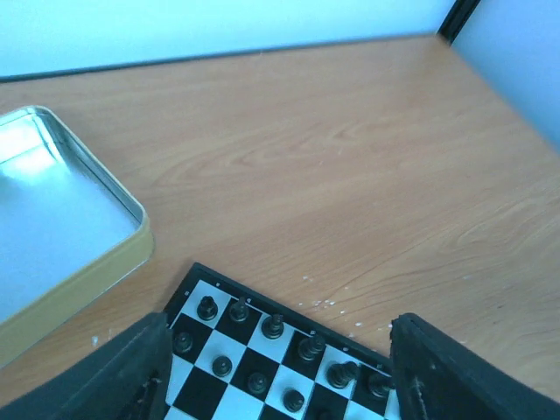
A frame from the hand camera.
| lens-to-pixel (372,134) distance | 48cm |
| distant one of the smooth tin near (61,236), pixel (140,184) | Pixel (140,184) |
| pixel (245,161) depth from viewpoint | 42cm |
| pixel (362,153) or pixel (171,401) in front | Pixel (171,401) |
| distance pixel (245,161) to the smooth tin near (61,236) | 21cm |
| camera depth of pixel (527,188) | 48cm |
